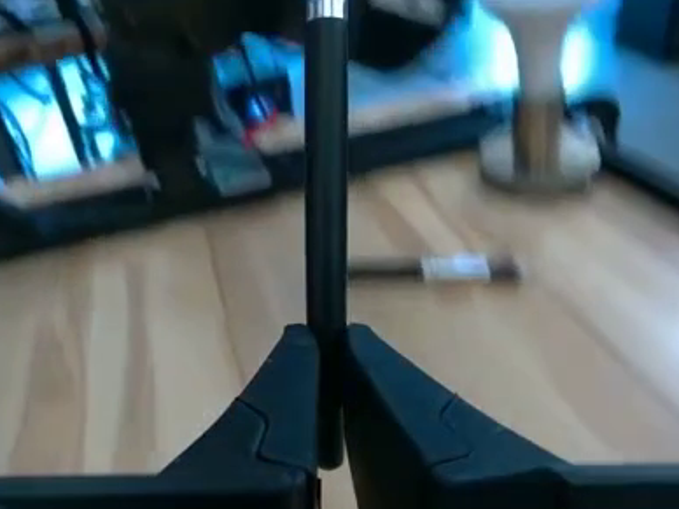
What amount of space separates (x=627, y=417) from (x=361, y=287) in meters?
0.182

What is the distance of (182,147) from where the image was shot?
49.3 cm

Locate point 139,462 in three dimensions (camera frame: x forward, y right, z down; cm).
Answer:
(30.3, -11.1, 11.5)

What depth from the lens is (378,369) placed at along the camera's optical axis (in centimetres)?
8.5

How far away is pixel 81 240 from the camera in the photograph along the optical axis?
49.6 cm

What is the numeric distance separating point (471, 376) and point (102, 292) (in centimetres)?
28.3

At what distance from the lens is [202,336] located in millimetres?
385

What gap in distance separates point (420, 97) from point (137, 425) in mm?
490

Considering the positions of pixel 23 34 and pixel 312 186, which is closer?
pixel 312 186

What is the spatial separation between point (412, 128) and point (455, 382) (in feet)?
1.089

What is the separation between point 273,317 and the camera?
0.396m

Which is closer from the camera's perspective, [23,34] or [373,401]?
[373,401]

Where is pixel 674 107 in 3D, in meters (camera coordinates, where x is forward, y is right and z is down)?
(2.622, 1.452, -0.641)

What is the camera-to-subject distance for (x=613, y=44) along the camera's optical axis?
334.9 cm

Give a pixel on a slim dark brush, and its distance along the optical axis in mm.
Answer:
(328, 175), 102 mm

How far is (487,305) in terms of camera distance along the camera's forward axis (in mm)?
390

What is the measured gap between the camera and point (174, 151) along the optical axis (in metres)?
0.491

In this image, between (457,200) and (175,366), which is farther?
(457,200)
